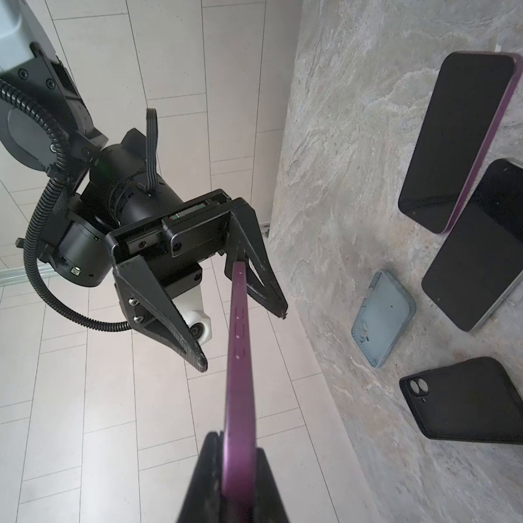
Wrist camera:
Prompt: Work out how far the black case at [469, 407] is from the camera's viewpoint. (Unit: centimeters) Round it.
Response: 32 centimeters

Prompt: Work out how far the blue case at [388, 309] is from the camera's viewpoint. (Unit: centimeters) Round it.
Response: 42 centimeters

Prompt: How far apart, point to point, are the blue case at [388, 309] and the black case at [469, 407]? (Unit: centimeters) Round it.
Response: 14 centimeters

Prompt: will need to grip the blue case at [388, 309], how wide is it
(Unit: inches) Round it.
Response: 3 inches

